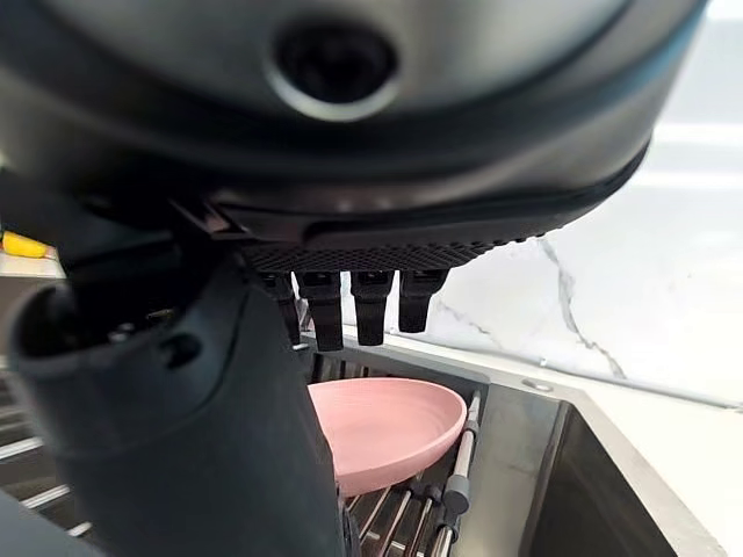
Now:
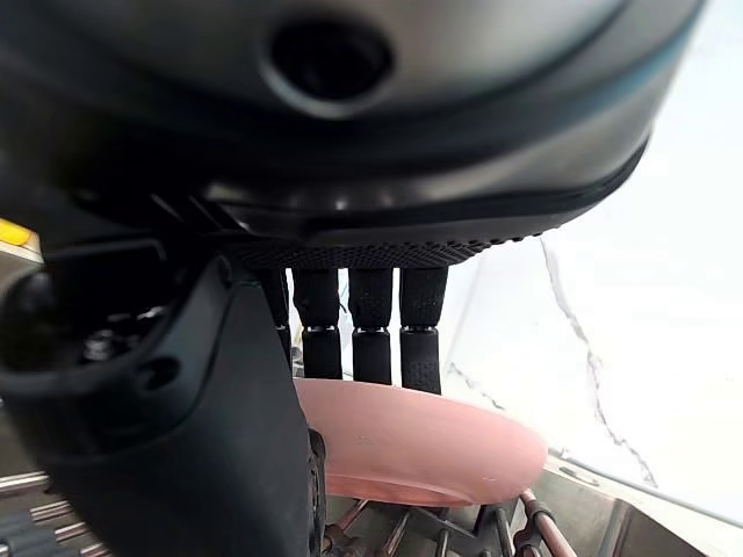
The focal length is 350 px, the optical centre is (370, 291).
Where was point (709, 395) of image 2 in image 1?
[675, 293]
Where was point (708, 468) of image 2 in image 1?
[676, 356]
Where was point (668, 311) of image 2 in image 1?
[633, 223]
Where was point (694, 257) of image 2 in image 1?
[657, 166]
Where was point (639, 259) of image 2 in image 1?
hidden
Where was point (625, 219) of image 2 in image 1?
hidden
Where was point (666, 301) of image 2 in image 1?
[632, 213]
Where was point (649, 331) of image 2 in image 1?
[617, 244]
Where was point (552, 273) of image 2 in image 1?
hidden
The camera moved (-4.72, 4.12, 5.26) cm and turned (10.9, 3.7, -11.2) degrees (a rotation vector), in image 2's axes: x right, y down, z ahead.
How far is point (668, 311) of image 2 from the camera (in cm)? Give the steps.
Match in image 1: (633, 223)
Lens distortion: small
Without the rotation = (633, 223) rotated by (-10.9, -3.7, 11.2) degrees = (600, 339)
Disparity in x = 600 - 668 = -68 px
Pixels from centre = 600 - 370 = 230 px
Depth = (focal length * move right - pixels from centre * move ahead) / disparity = (350 * (-4.72) - 230 * 5.26) / (-68) = (-1652 - 1209.8) / (-68) = -2861.8 / (-68) = 42.1 cm
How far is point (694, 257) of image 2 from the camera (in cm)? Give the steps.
Match in image 1: (657, 166)
Lens distortion: small
Without the rotation = (657, 166) rotated by (-10.9, -3.7, 11.2) degrees = (624, 291)
Disparity in x = 624 - 694 = -70 px
Pixels from centre = 624 - 370 = 254 px
Depth = (focal length * move right - pixels from centre * move ahead) / disparity = (350 * (-4.72) - 254 * 5.26) / (-70) = (-1652 - 1336.04) / (-70) = -2988.04 / (-70) = 42.7 cm
